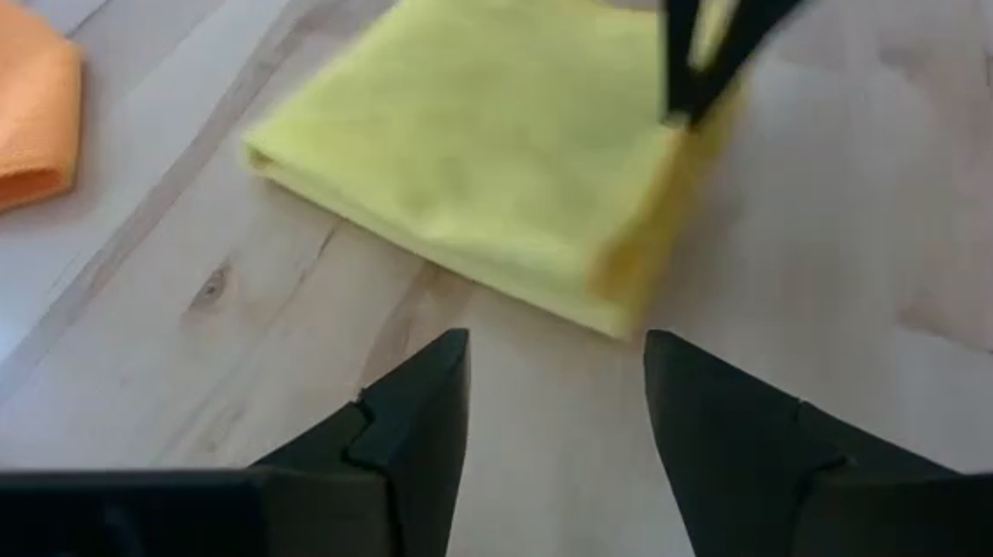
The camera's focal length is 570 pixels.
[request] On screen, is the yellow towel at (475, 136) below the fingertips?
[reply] no
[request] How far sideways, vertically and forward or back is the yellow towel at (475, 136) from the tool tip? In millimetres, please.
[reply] left 22 millimetres, then up 24 millimetres, then forward 117 millimetres
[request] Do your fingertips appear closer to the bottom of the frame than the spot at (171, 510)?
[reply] no
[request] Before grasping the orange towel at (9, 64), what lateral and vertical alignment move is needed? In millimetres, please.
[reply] left 218 millimetres, then up 49 millimetres
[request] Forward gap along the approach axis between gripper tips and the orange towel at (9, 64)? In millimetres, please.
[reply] approx. 152 millimetres
